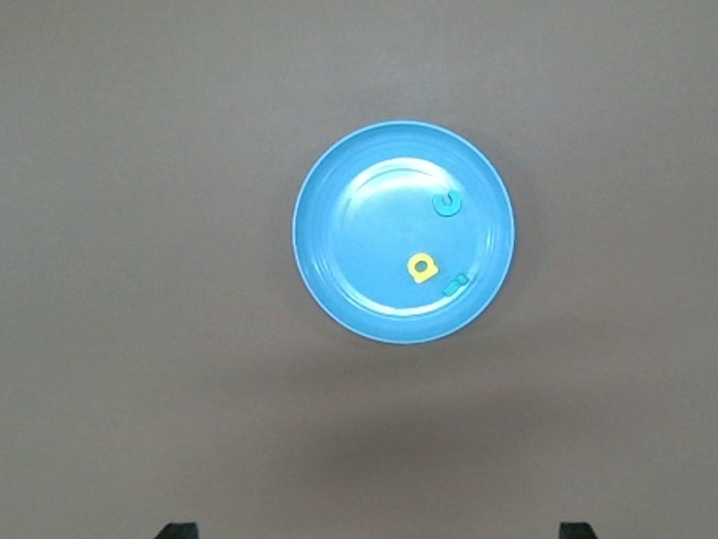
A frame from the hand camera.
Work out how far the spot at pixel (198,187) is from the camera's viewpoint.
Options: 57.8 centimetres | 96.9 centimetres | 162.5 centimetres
57.8 centimetres
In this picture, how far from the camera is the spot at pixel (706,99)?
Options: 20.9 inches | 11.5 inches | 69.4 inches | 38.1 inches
20.9 inches
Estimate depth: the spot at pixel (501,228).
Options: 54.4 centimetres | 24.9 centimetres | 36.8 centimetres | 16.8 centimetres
54.4 centimetres
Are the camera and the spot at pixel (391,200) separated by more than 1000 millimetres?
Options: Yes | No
No
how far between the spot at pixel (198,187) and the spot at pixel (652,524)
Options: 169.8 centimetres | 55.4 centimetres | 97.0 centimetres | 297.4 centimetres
55.4 centimetres
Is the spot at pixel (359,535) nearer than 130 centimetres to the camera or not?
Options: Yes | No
Yes
